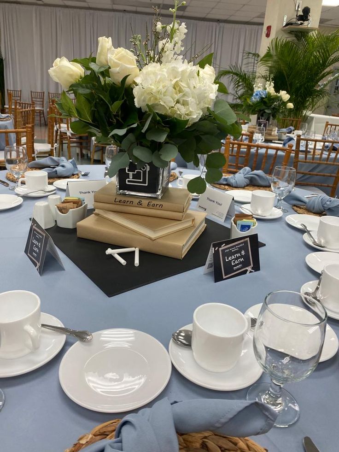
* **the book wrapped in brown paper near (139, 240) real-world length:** 10.1 inches
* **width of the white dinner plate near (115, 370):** 6.1 inches
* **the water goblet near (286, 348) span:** 7.0 inches
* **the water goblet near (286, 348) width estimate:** 3.5 inches
